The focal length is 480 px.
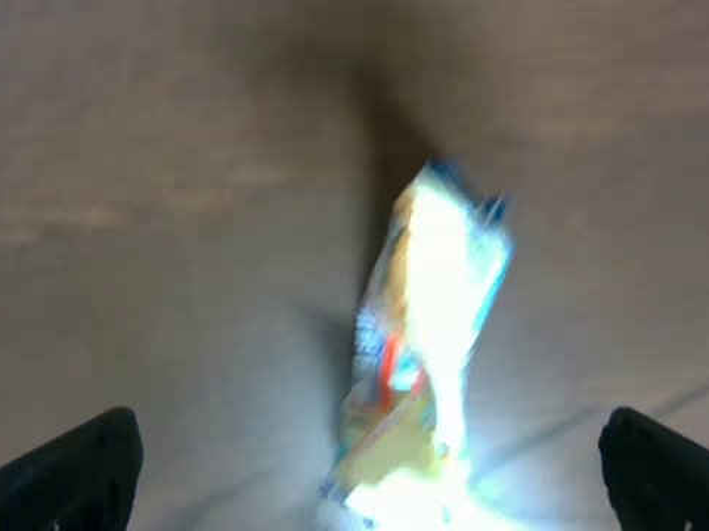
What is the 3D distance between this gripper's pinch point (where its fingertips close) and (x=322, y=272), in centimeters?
22.5

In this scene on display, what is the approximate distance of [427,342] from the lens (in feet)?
0.753

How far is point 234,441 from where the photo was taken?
1.049 ft

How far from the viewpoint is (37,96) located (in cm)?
32.1

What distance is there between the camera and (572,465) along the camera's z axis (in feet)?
1.024

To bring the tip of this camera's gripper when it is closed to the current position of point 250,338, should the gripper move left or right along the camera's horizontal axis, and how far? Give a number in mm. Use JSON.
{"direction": "left", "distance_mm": 70}

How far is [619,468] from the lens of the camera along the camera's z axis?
0.288ft

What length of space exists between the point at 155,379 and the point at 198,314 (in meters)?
0.052

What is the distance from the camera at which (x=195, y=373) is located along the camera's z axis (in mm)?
320

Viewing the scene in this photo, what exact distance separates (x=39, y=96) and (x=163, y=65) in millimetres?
86

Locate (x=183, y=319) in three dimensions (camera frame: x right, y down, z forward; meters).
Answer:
(-0.113, 0.036, 0.320)

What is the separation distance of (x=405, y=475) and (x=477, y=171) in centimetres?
19.2

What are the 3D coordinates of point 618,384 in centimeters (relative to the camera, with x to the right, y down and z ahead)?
(17.4, 7.9, 31.1)

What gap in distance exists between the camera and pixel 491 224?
313 mm

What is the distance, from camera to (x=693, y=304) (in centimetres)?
30.9

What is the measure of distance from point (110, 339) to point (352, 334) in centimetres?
16.1

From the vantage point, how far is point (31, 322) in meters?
0.323

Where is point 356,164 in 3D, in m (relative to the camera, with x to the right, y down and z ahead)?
(0.002, -0.066, 0.315)

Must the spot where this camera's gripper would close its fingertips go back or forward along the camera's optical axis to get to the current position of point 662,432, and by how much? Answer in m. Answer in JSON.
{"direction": "back", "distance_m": 0.018}

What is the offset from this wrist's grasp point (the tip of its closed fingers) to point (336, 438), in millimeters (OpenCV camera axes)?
(-14, 81, 222)

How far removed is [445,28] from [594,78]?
0.103 m

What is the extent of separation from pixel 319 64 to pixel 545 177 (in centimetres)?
16.6
